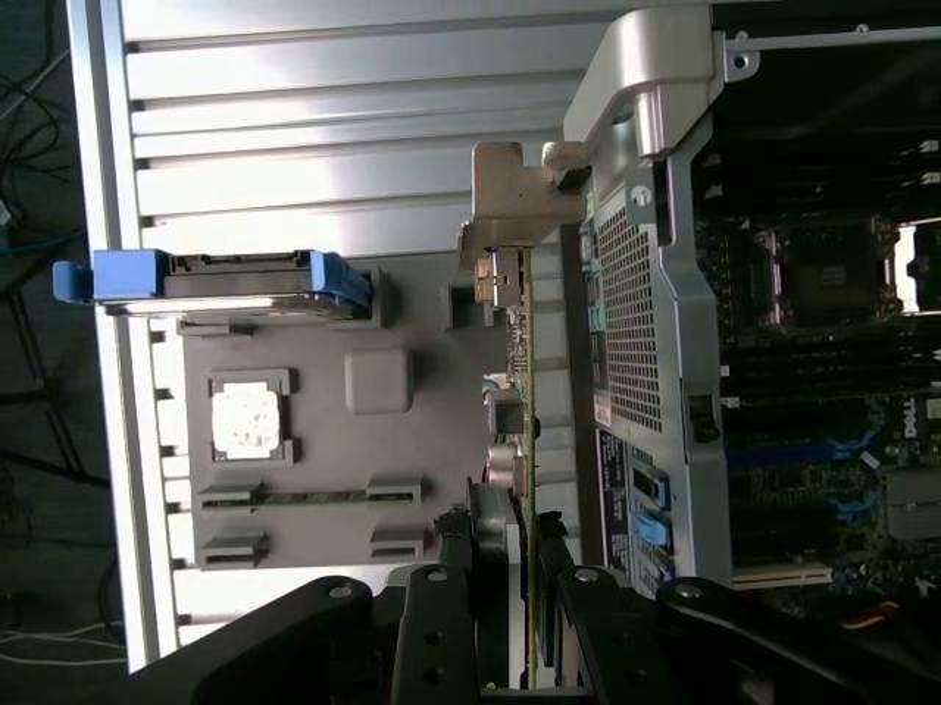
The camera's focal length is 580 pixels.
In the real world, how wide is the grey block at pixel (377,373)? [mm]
29

